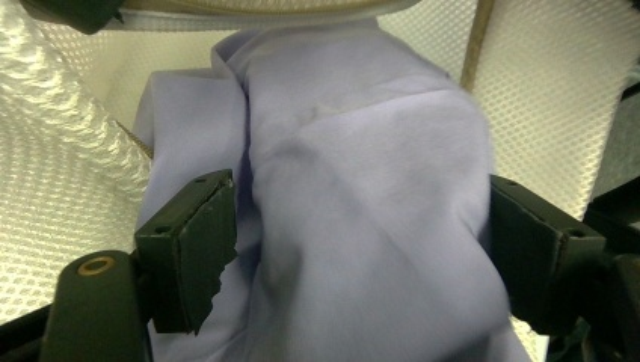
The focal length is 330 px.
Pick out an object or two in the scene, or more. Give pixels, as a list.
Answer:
- mesh bag (68, 227)
- cloth (363, 165)

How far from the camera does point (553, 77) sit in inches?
9.17

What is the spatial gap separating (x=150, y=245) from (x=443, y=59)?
0.238 metres

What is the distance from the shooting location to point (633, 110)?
3.075 ft

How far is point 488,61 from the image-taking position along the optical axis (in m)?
0.242

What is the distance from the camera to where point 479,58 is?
0.795ft

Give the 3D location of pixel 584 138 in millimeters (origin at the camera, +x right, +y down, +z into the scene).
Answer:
(176, -28, 214)

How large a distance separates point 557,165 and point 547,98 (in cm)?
5.0

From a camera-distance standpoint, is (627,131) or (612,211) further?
(627,131)

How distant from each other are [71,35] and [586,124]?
36.8cm

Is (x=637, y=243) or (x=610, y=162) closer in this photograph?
(x=637, y=243)

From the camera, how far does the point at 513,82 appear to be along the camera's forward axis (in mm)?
236

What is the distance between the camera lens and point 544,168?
217mm

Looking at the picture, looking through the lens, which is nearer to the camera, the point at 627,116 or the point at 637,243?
the point at 637,243

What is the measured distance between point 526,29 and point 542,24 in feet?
0.039

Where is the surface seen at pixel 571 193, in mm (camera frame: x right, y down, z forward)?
(164, 8, 209)

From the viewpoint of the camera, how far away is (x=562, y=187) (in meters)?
0.212

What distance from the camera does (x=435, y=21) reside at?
245 millimetres
